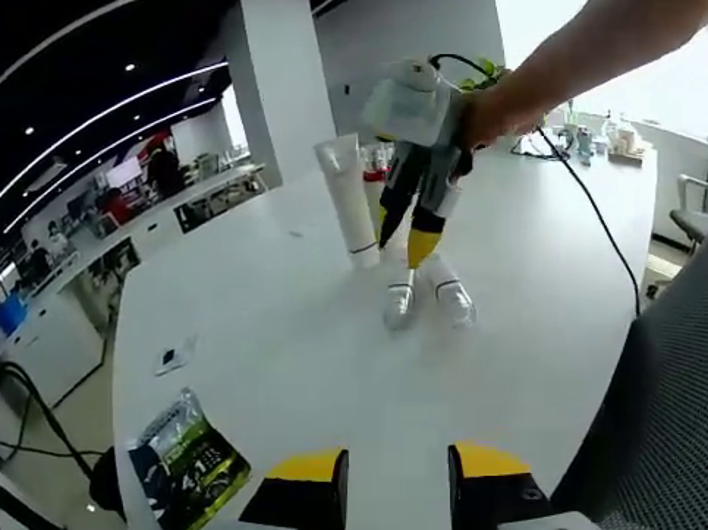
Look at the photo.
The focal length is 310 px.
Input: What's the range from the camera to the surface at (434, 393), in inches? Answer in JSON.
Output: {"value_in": 8.9}
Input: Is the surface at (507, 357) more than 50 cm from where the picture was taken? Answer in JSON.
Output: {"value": false}
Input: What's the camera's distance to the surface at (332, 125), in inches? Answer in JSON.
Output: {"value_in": 110.6}
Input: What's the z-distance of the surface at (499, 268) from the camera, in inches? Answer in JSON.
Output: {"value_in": 13.9}
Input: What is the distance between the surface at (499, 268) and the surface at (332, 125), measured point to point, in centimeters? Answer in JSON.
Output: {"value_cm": 284.5}
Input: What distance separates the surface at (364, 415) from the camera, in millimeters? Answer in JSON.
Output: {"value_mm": 225}
